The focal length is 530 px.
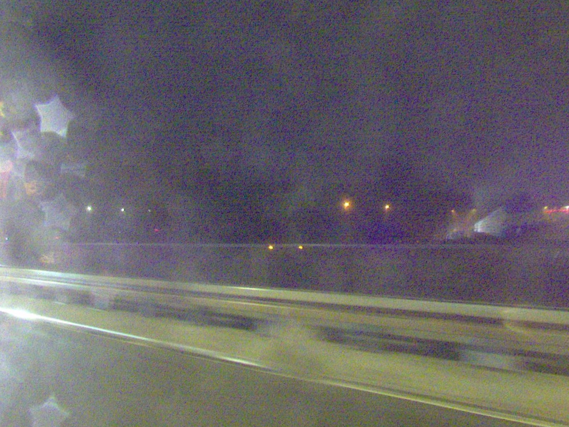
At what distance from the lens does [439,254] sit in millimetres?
8580

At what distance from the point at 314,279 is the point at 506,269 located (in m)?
3.17

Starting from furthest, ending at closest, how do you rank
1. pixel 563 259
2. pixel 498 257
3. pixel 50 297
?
pixel 50 297, pixel 498 257, pixel 563 259

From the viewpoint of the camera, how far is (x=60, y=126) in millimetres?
2590

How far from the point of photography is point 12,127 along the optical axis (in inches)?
101

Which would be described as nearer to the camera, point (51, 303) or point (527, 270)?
point (527, 270)

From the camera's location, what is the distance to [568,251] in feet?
24.7

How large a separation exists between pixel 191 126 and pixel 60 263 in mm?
14733

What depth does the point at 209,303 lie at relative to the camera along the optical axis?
23.3 ft

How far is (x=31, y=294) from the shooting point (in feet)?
38.7

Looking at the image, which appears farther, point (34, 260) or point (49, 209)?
point (49, 209)

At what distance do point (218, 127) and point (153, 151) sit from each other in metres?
0.39

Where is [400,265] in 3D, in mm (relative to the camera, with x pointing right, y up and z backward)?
(1851, -844, -8969)

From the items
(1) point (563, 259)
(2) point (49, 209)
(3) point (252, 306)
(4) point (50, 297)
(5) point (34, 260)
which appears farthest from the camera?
(2) point (49, 209)

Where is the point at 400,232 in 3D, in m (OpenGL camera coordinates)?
(15.55, -2.62, -75.88)

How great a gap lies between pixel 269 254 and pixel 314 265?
947mm

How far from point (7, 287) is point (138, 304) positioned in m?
4.00

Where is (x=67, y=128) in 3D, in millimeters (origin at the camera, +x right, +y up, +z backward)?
(-1071, 410, -2471)

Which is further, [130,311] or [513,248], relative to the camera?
[130,311]

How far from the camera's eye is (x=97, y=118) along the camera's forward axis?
2468 mm

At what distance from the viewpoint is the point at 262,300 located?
6.80 meters

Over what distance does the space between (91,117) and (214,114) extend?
658 millimetres

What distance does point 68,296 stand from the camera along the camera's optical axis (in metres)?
9.94
